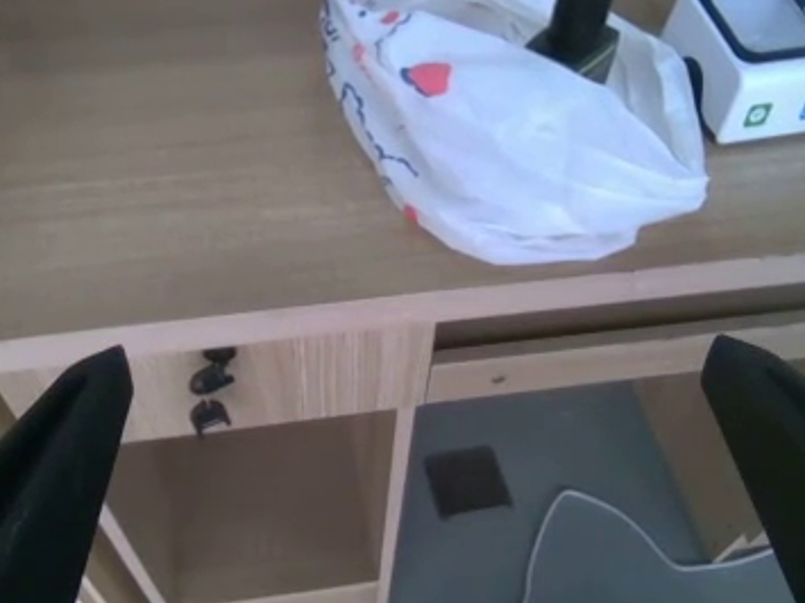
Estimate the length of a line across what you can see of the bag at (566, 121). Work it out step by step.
True size ≈ 23.3 cm
Endpoints: (350, 121), (697, 121)
Apparent size = 697 − 350 = 347 px
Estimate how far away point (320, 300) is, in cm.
44.6
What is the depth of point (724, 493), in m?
1.038
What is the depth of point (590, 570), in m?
1.077
